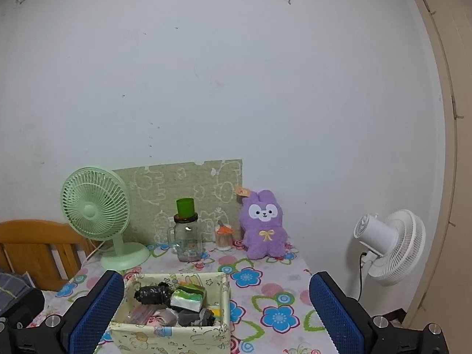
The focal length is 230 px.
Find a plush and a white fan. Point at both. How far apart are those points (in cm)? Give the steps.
Plush: at (261, 213), depth ~ 67.4 cm
White fan: at (395, 241), depth ~ 58.4 cm
Gap in the image plane ~ 48.7 cm
Depth gap = 67.4 - 58.4 = 9.0 cm
Distance = sqrt(gap in the image plane**2 + depth gap**2) = sqrt(48.7**2 + 9.0**2) = 49.5 cm
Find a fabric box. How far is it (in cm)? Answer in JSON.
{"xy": [139, 342], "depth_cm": 29.7}
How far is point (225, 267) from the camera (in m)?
0.628
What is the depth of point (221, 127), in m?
0.690
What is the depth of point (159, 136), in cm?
69.7
